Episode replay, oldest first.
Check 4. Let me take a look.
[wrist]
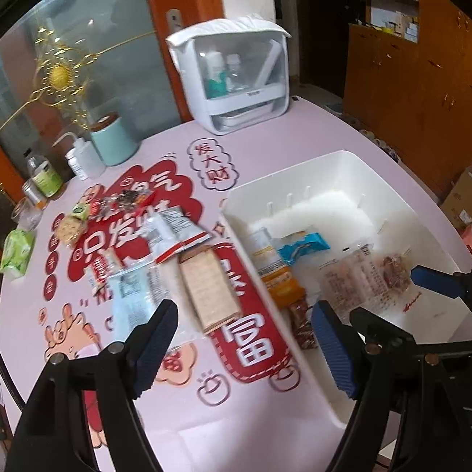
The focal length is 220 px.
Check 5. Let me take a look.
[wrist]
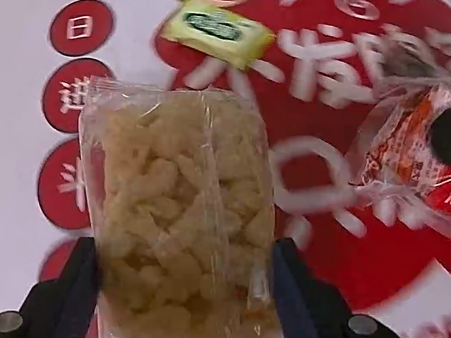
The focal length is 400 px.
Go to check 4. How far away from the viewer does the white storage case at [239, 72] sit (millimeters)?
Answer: Approximately 416 mm.
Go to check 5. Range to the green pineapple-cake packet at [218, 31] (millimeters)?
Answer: It's about 274 mm away.
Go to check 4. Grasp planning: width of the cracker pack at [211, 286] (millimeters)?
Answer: Somewhere near 62 mm.
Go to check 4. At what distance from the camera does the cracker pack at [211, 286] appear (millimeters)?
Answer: Its depth is about 307 mm.
